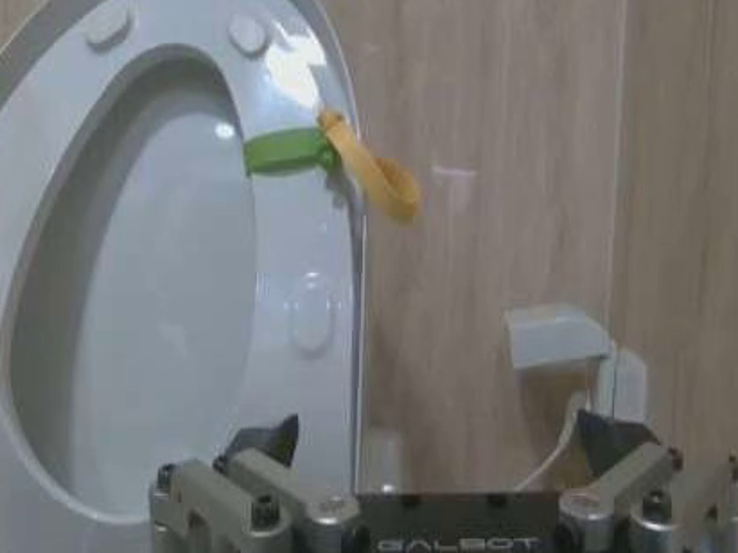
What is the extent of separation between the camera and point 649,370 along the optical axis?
63.1 cm

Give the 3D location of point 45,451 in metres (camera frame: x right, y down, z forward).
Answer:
(-0.275, 0.112, 0.521)

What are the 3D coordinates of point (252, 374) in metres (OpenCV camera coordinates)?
(-0.087, 0.055, 0.450)

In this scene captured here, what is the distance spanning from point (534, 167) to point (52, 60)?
584 mm

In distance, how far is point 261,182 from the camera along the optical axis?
0.49m

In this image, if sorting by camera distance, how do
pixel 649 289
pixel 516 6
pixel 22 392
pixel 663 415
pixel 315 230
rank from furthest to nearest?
pixel 516 6 → pixel 649 289 → pixel 663 415 → pixel 22 392 → pixel 315 230

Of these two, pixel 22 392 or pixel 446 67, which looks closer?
pixel 22 392

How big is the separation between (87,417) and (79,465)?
0.100 ft

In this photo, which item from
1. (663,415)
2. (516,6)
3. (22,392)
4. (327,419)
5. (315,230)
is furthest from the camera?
(516,6)

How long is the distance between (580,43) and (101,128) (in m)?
0.61

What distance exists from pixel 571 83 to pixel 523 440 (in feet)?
1.27

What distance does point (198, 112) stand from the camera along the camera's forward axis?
557 mm

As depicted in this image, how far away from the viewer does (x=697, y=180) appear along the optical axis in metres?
0.54

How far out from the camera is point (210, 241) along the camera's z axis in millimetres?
532

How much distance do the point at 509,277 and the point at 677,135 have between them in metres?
0.28

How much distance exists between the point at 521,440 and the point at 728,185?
41.5cm

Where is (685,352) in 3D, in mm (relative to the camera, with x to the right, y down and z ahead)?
(312, 56, 546)

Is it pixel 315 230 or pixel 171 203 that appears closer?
pixel 315 230

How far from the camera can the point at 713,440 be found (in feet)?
1.58

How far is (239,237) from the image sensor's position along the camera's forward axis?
525mm

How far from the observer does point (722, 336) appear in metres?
0.48

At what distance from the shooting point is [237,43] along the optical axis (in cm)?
53.6

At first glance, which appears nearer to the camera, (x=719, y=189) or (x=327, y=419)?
(x=327, y=419)
